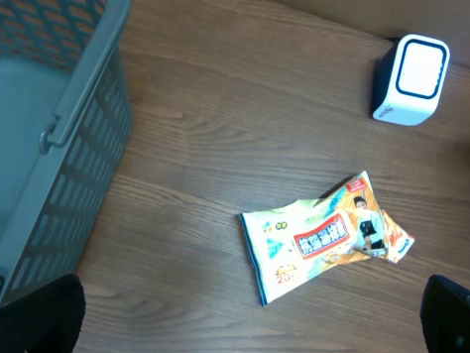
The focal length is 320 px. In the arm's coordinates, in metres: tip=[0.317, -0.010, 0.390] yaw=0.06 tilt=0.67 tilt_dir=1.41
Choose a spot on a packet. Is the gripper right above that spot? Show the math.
Packet: pixel (308, 236)
Spot straight below the gripper: (200, 253)
Gap right in the picture ≈ 0.155 m
Gap up in the picture ≈ 0.025 m
Picture right, in the arm's axes = (cos(yaw), sin(yaw)) = (cos(0.06), sin(0.06)) = (0.998, 0.060)
Picture up, in the arm's axes = (-sin(yaw), cos(yaw)) = (-0.060, 0.998)
Move = gap right × picture right + gap up × picture up = 0.155 × (0.998, 0.060) + 0.025 × (-0.060, 0.998) = (0.153, 0.034) m
Goal = tip + move = (0.317, -0.010) + (0.153, 0.034) = (0.470, 0.024) m
Distance to move = √(0.153² + 0.034²) = 0.157 m
Lined up (within 0.02 m)? 0.157 ≥ 0.02, so no
